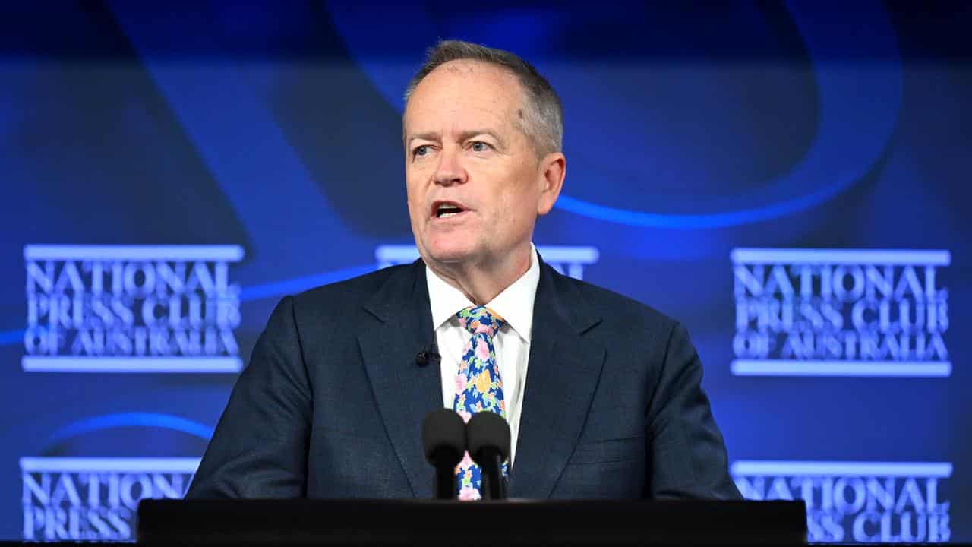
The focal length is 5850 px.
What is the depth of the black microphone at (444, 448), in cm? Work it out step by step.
Edges: (444, 408), (444, 499)
Actual size parallel to the image plane ≈ 9.1 cm
Size in pixels = 499 - 408 = 91 px
Distance = focal length · actual size / size in pixels = 5850 · 9.1 / 91 = 585.0 cm
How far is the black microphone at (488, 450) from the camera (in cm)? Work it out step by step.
Edges: (489, 412), (489, 500)
Actual size parallel to the image plane ≈ 8.9 cm
Size in pixels = 500 - 412 = 88 px
Distance = focal length · actual size / size in pixels = 5850 · 8.9 / 88 = 591.6 cm
